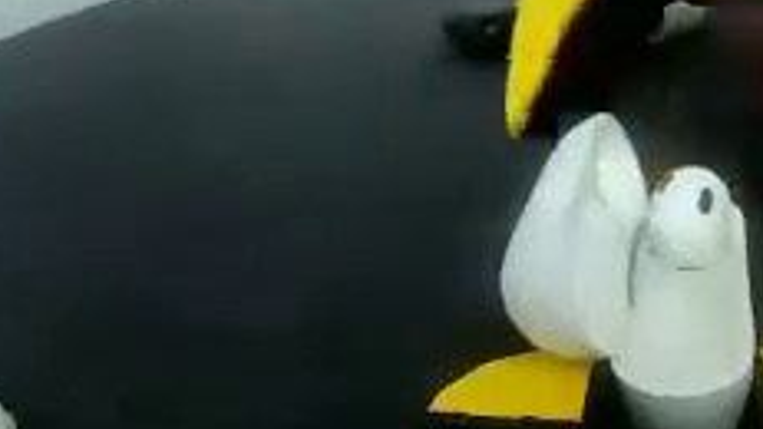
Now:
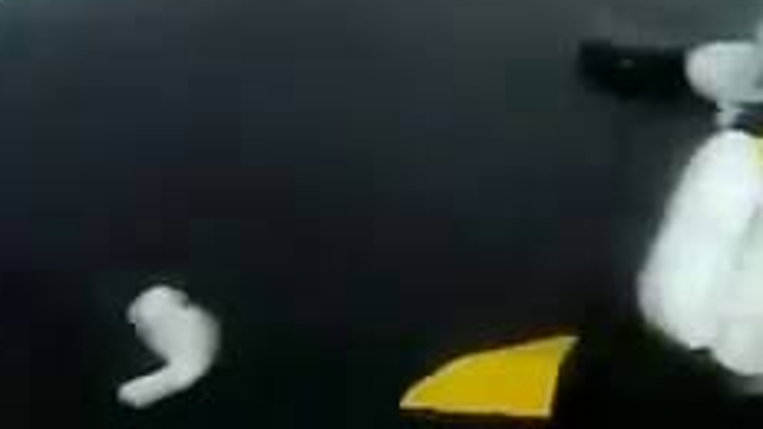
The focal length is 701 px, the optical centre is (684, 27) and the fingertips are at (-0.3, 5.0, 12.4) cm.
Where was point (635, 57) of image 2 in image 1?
[498, 20]
